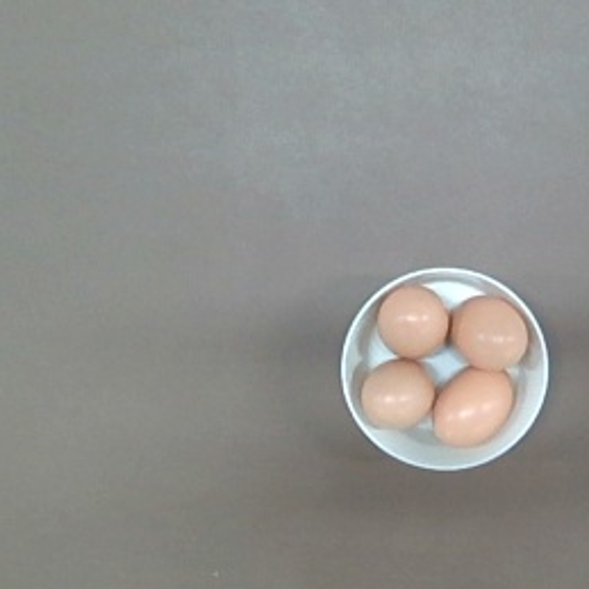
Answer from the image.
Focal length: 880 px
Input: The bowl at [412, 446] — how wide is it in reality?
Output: 12.1 cm
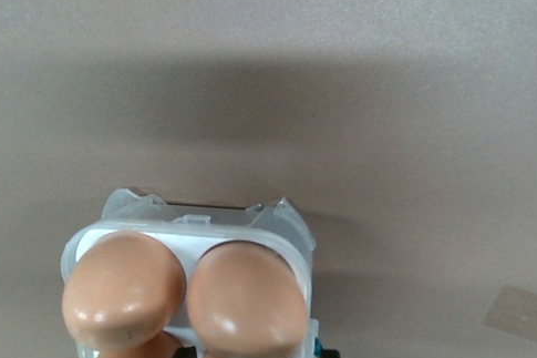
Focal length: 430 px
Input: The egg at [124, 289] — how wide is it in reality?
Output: 4.0 cm
